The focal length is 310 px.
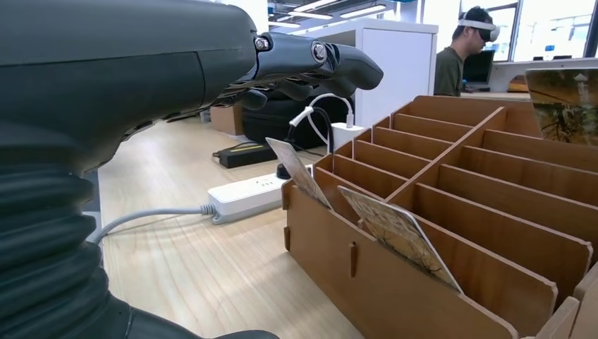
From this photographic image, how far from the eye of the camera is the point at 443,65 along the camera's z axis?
6.243ft

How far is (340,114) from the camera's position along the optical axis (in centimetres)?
72.2

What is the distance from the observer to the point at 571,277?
13.1 cm
